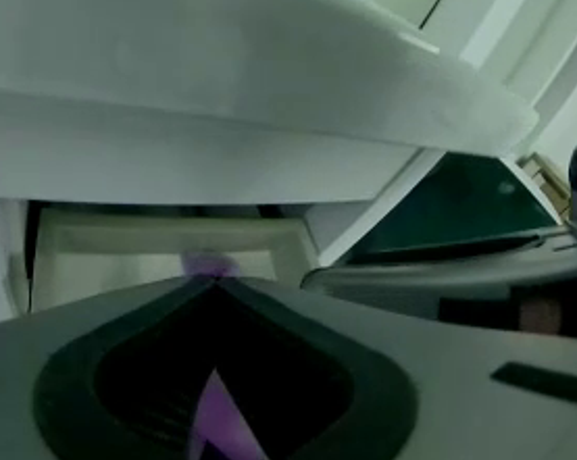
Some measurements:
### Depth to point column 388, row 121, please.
approx. 127 mm

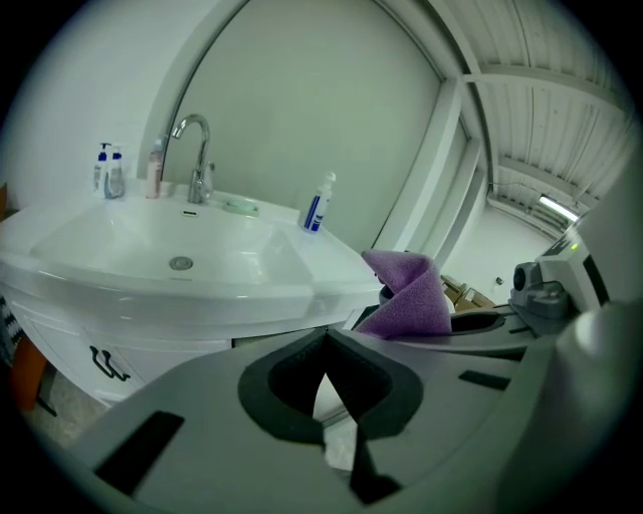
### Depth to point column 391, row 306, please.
approx. 105 mm

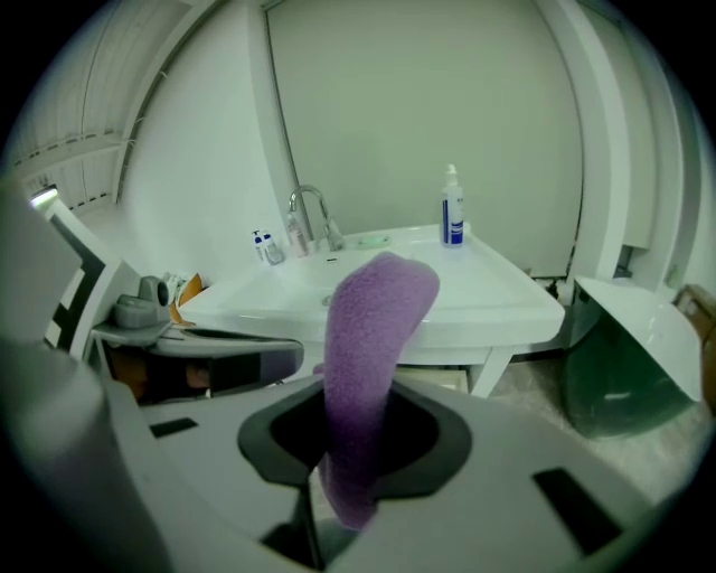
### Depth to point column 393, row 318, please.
approx. 80 mm

